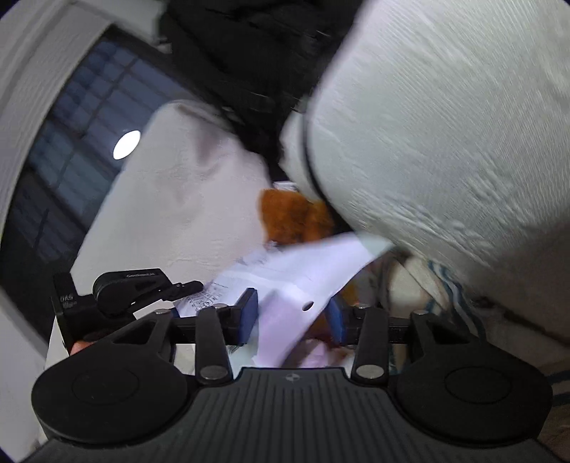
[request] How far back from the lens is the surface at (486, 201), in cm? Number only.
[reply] 8.4
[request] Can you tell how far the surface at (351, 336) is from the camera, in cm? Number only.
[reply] 9.2
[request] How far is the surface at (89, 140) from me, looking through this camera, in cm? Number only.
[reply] 108.7
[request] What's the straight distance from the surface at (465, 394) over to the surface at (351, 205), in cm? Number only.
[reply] 23.0
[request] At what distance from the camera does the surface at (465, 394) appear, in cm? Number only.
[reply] 4.1
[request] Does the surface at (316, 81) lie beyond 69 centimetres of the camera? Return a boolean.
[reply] false
